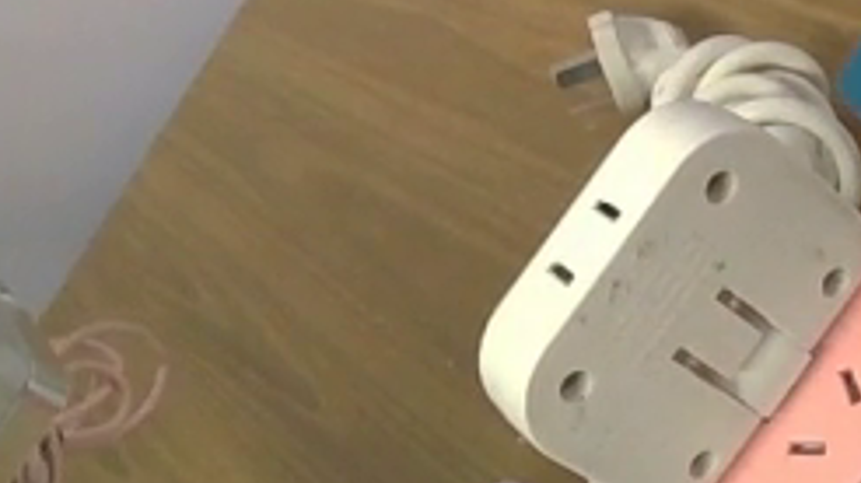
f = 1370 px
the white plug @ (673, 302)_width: 0.063 m.
